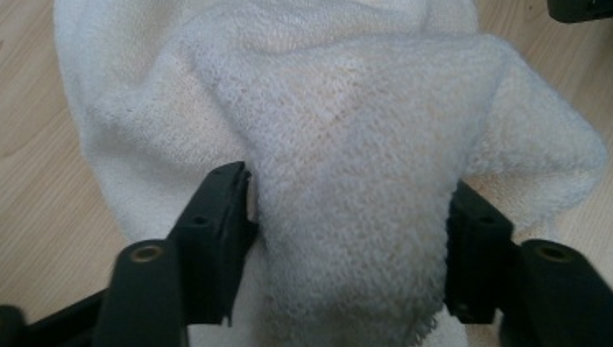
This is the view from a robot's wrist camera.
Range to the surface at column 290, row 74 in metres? About 0.088 m.
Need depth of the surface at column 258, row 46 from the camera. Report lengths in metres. About 0.099 m.
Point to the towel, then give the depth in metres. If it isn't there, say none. column 337, row 120, 0.083 m
